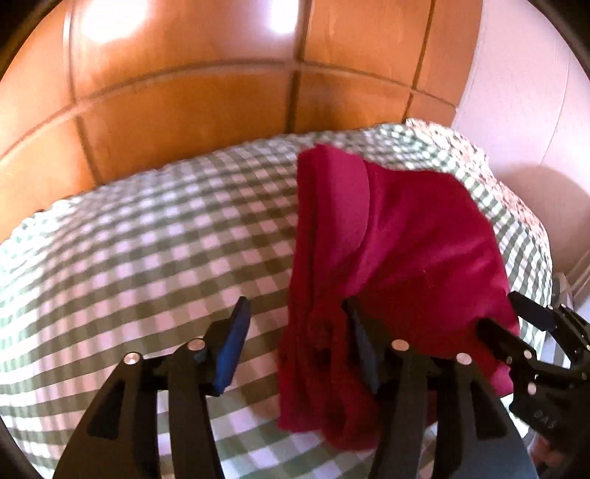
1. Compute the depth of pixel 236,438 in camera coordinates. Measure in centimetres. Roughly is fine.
Pixel 236,438 sits 11 centimetres from the camera.
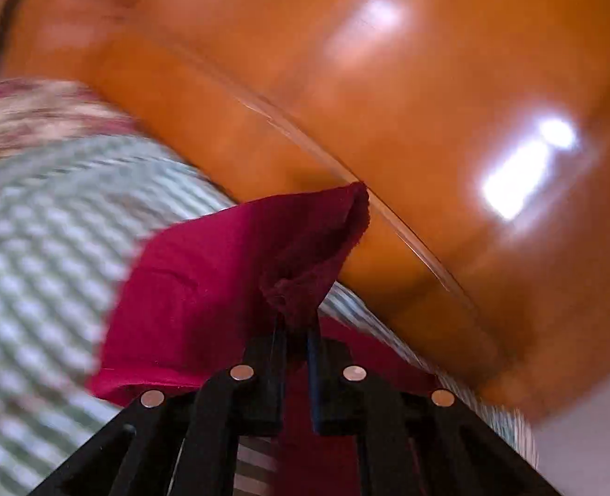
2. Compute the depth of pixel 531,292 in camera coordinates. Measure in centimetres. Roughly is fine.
Pixel 531,292 sits 47 centimetres from the camera.
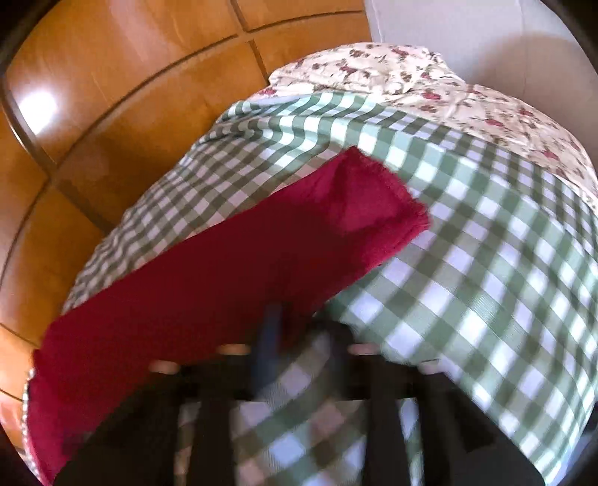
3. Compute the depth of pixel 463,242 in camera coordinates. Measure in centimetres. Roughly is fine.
Pixel 463,242 sits 12 centimetres from the camera.
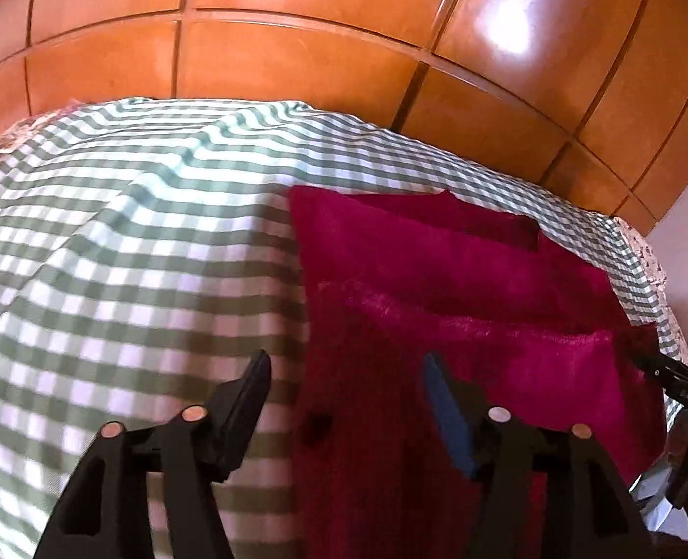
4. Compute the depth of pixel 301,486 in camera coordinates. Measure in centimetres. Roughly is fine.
Pixel 301,486 sits 12 centimetres from the camera.
